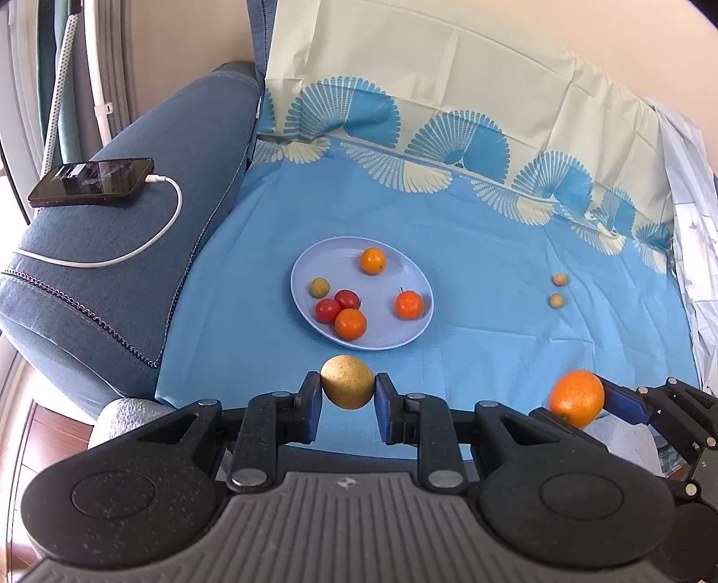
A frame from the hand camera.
point [365, 537] distance to camera (cm):
4.5
true distance point [341, 270] to point [189, 40] (cm):
83.6
range to point [63, 364] (cm):
21.2
line length point [190, 444] to point [365, 537] (cm):
4.7
point [63, 364]–point [495, 489] distance (cm):
32.2
point [190, 444] camera distance (cm):
6.9
camera-to-point [597, 92] distance (cm):
55.5
